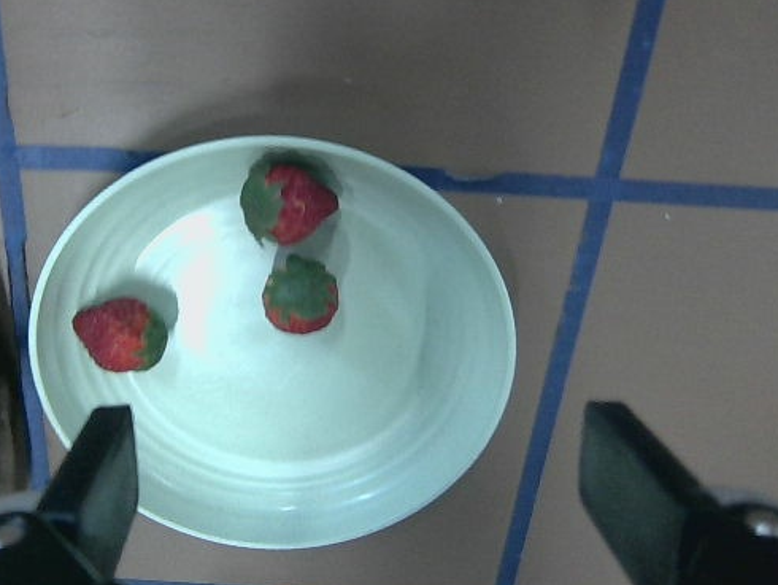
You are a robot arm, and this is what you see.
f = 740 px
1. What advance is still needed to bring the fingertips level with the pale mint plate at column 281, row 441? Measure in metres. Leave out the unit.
0.167
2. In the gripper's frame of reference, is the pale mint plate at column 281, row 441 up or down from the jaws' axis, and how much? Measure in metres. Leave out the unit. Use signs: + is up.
-0.088
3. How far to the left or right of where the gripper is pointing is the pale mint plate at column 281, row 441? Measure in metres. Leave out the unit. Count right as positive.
-0.025
